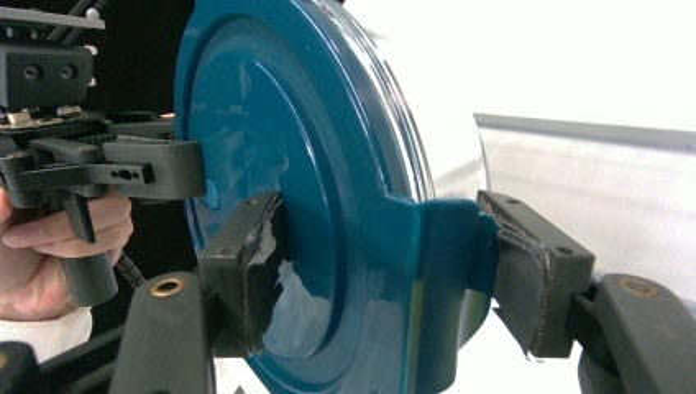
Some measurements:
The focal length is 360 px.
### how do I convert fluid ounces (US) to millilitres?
Multiply the US fluid ounces by about 29.57 to get millilitres.

### Could you tell me how far apart point (434,248) and the latch at pixel (435,271) really are in cm?
0.5 centimetres

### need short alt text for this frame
Grippers holding a clear container with a teal lid

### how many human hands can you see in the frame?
One

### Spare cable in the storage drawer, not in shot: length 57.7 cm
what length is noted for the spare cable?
57.7 cm

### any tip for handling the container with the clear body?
Keep the lid latched and grip it evenly from both sides.

